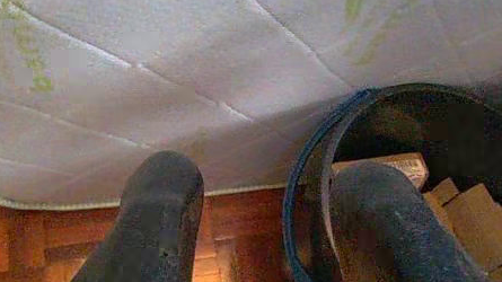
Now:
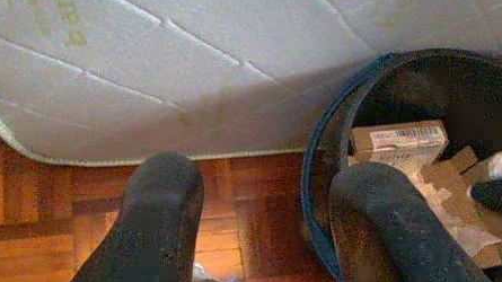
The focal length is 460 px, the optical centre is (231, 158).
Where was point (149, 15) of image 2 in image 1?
[119, 59]
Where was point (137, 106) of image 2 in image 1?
[109, 149]
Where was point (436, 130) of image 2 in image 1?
[415, 163]
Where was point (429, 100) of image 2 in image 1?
[407, 134]
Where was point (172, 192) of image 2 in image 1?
on the gripper
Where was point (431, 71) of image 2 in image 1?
[408, 106]
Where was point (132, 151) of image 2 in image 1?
[107, 194]
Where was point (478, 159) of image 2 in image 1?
[459, 191]
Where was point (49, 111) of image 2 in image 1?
[16, 157]
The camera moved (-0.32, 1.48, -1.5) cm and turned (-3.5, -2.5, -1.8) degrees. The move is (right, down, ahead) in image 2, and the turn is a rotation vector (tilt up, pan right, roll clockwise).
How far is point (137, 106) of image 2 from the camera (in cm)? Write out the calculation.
In image 1: (109, 149)
Lens distortion: small
With the camera's turn undone = (109, 149) rotated by (3.5, 2.5, 1.8) degrees = (131, 118)
Shift in y = 118 - 106 = 12 px
Pixels from centre = 118 - 158 = -40 px
Depth = (focal length * move down - pixels from centre * move ahead) / shift = (460 * 1.48 - (-40) * (-1.5)) / 12 = (680.8 - 60) / 12 = 620.8 / 12 = 51.7 cm
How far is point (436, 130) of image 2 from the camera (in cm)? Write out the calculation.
In image 1: (415, 163)
Lens distortion: small
With the camera's turn undone = (415, 163) rotated by (3.5, 2.5, 1.8) degrees = (439, 141)
Shift in y = 141 - 130 = 11 px
Pixels from centre = 141 - 158 = -17 px
Depth = (focal length * move down - pixels from centre * move ahead) / shift = (460 * 1.48 - (-17) * (-1.5)) / 11 = (680.8 - 25.5) / 11 = 655.3 / 11 = 59.6 cm
